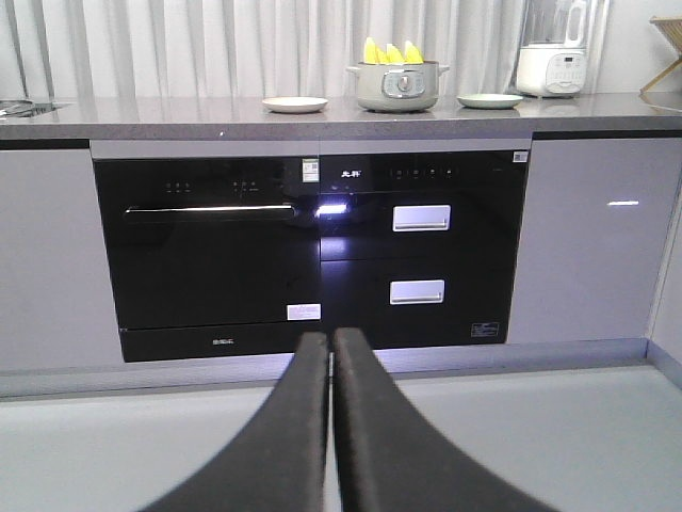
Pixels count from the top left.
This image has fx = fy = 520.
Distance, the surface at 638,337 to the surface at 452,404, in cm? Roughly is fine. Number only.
68

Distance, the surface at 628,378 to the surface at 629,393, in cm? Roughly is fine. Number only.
9

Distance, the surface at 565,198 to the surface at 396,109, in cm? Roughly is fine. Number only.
55

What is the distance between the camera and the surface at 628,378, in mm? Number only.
1681

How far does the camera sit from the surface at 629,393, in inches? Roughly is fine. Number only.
63

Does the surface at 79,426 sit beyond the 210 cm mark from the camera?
No.

